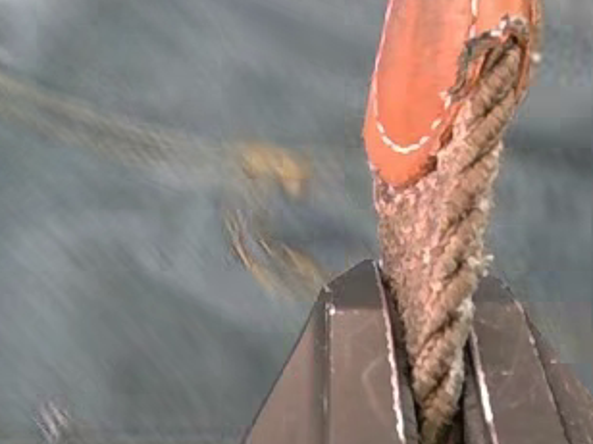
* **viewer distance to point [16, 137]:** 216 millimetres
* **point [81, 312] camera range:** 191 millimetres
* **depth reading for point [205, 112]:** 217 millimetres
* **lens-to-point [516, 83] distance:** 70 millimetres
* **distance camera to point [31, 68]:** 228 millimetres
* **d(point [567, 298], point [81, 312]):** 117 millimetres
